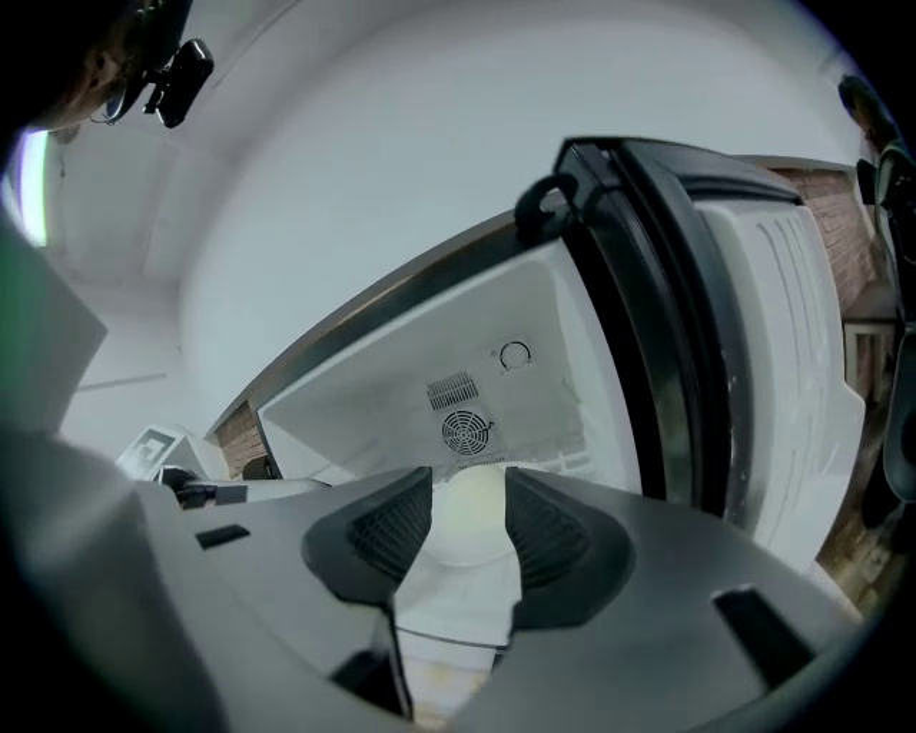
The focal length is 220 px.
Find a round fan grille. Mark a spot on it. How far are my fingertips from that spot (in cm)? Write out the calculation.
Where the fingertips would meet: at (447, 462), depth ≈ 10.7 cm
Round fan grille: at (465, 431), depth ≈ 34.7 cm
Ahead = object depth - fingertip depth = 34.7 - 10.7 = 24.0 cm
Right of the fingertips ≈ 1.6 cm
Down from the fingertips ≈ 6.4 cm
Straight-line distance = √(ahead² + right² + down²) = √(24.0² + 1.6² + 6.4²) = 24.9 cm
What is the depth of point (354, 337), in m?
0.149
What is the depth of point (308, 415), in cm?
28.0
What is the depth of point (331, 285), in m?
0.495
